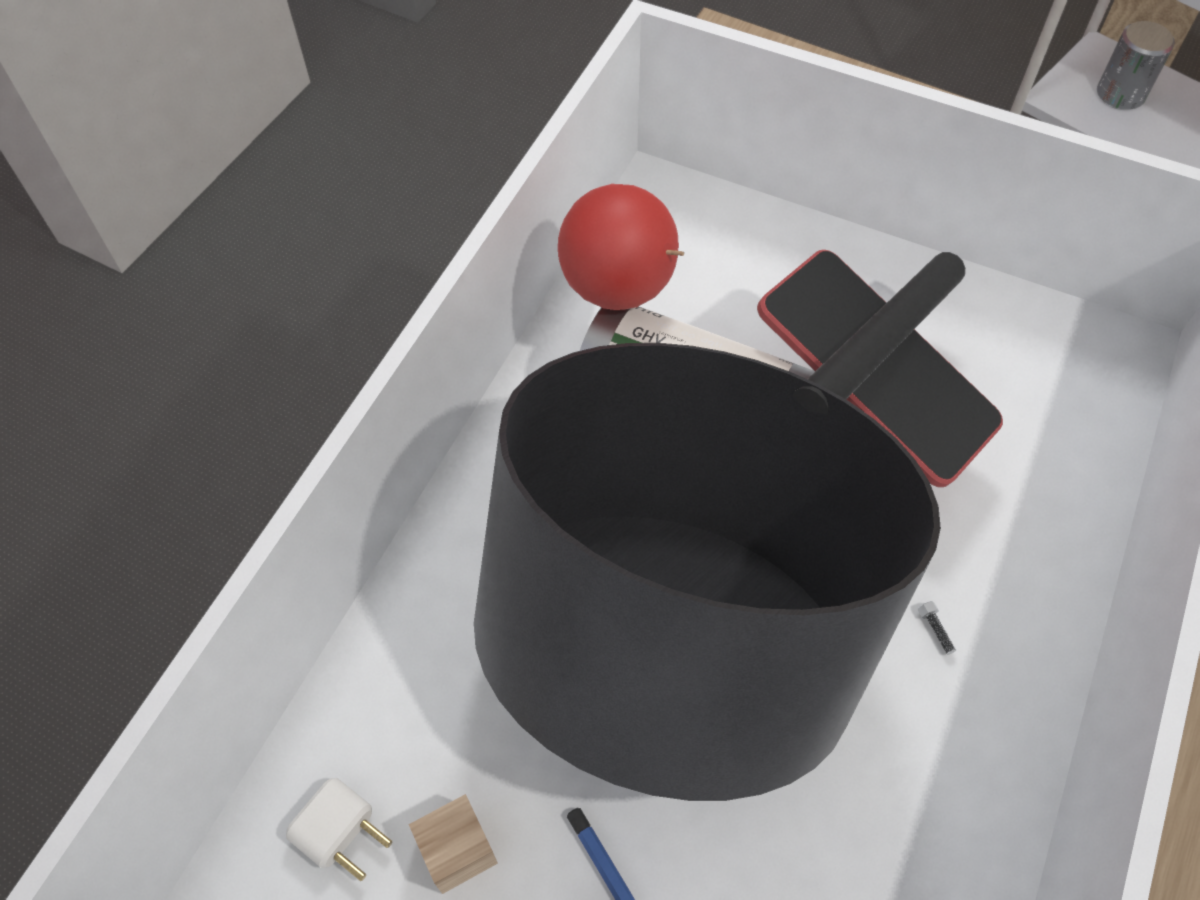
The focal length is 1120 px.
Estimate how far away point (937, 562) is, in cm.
63.4
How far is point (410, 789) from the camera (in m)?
0.571
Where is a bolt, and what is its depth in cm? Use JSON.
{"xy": [936, 625], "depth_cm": 60.7}
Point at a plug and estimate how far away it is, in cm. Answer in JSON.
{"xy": [333, 826], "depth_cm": 54.5}
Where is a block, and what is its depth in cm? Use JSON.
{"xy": [453, 844], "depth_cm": 52.8}
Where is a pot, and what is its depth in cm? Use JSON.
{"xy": [710, 523], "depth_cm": 63.6}
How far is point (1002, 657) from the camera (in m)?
0.605
